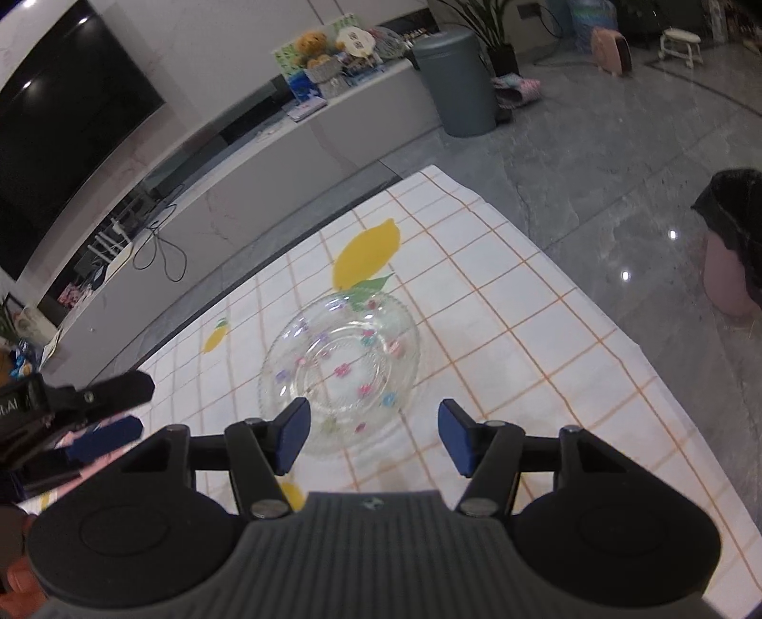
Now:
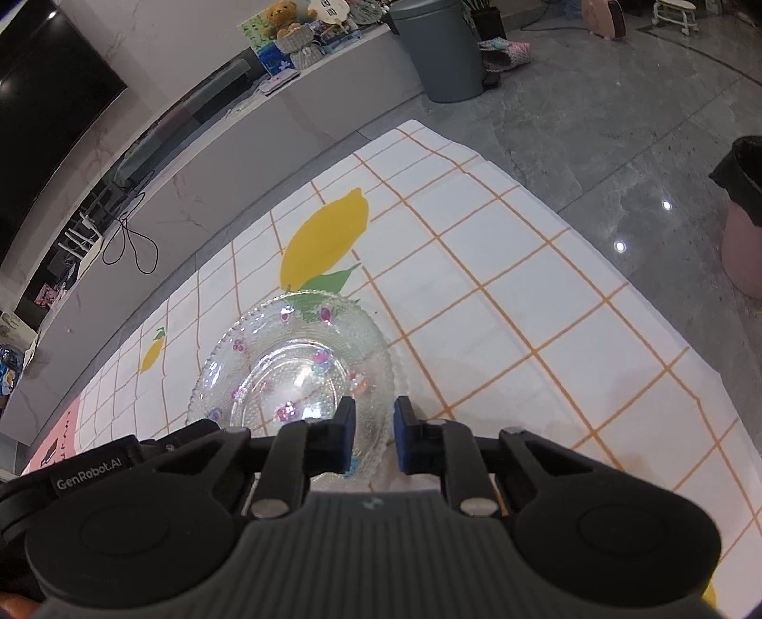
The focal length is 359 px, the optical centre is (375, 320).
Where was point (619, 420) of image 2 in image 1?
[564, 370]
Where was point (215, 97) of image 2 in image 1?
[246, 119]
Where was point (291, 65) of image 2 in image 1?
[319, 94]
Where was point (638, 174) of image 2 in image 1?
[631, 206]
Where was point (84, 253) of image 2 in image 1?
[112, 256]
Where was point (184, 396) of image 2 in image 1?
[253, 366]
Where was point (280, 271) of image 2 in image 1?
[332, 276]
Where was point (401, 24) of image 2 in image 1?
[423, 61]
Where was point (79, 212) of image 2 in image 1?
[110, 217]
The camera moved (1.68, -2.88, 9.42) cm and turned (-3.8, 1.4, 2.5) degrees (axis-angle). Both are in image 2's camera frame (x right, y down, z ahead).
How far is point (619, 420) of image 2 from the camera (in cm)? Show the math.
Same point in image 1: (564, 370)
Lens distortion: too large to triangulate
Depth by eye ≈ 12.1 cm
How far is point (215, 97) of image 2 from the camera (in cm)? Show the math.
Same point in image 1: (246, 119)
Lens distortion: too large to triangulate
Depth by eye ≈ 113.0 cm
